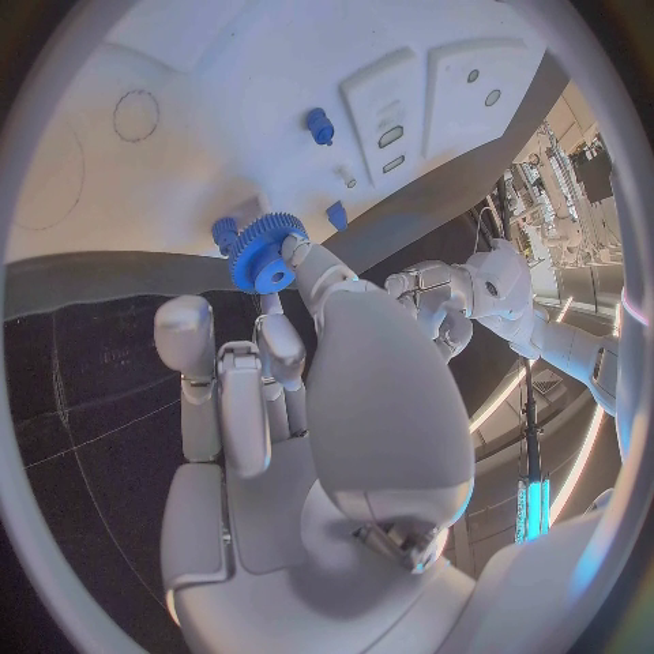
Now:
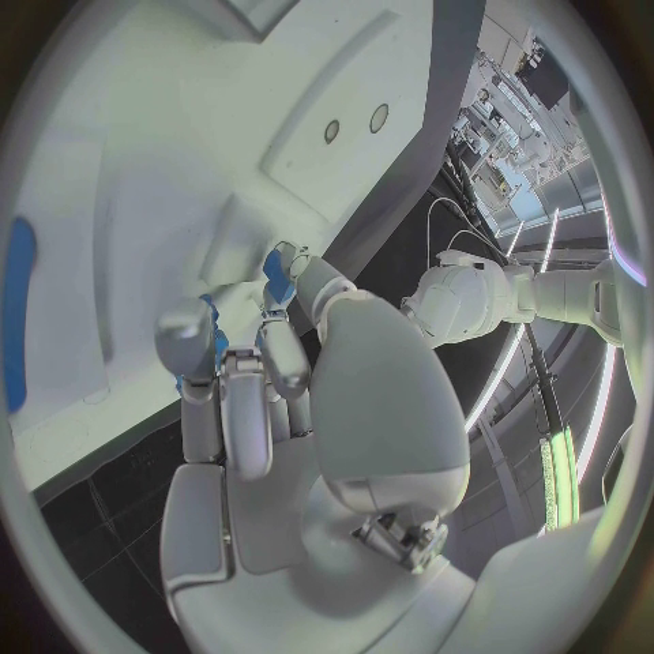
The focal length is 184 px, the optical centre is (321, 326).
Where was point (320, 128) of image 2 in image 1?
[470, 67]
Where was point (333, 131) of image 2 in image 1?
[473, 77]
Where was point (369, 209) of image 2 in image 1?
[439, 180]
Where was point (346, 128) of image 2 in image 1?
[478, 84]
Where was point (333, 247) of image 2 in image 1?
[404, 191]
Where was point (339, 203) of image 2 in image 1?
[439, 143]
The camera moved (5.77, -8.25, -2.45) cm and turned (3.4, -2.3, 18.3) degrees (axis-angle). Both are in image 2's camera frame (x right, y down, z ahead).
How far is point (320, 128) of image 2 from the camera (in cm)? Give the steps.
Same point in image 1: (470, 67)
Lens distortion: too large to triangulate
Depth by eye ≈ 8.2 cm
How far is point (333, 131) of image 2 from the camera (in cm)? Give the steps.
Same point in image 1: (473, 77)
Lens distortion: too large to triangulate
Depth by eye ≈ 8.9 cm
